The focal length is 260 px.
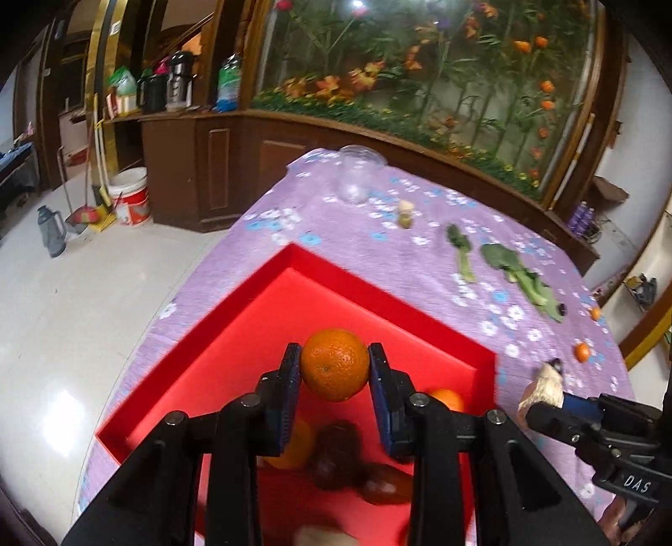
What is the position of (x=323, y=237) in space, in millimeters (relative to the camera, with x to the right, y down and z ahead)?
(-15, -60, 338)

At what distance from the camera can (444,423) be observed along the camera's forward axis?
0.065 metres

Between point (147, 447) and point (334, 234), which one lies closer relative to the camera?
point (147, 447)

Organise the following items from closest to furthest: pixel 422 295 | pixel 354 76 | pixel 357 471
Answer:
1. pixel 357 471
2. pixel 422 295
3. pixel 354 76

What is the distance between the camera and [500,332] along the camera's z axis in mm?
278

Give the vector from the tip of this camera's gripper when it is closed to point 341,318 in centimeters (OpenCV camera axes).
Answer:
(0.6, -0.2, 10.8)

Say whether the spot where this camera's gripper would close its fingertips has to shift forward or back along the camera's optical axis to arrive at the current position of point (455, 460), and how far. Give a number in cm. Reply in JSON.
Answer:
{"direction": "back", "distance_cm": 8.0}

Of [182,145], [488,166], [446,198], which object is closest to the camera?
[446,198]

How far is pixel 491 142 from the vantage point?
106.9 centimetres

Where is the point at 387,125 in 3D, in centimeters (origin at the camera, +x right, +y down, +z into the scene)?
(26.2, -79.5, 111.0)

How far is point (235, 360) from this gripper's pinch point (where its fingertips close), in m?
0.094

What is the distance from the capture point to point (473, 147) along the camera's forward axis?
1106mm

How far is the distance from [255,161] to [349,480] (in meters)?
1.447

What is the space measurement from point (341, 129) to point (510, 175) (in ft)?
3.220

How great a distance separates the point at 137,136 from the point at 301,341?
2.083m

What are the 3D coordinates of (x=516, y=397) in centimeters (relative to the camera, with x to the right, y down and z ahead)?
(20.3, 12.8, 21.5)

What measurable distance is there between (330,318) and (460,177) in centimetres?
126.4

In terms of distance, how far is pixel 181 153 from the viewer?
1.075 metres

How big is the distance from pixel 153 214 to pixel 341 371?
70.98 inches

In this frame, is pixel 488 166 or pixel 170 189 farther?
pixel 170 189

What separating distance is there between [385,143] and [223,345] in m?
1.223

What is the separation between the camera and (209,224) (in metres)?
1.422

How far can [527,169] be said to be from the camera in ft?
3.577

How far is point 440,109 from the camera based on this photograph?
1.014 meters

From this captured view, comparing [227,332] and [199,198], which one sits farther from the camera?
[199,198]

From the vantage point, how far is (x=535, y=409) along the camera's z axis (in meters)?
0.106

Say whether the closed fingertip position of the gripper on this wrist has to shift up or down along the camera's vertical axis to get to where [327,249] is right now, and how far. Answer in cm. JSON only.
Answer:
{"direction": "up", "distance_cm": 7.6}
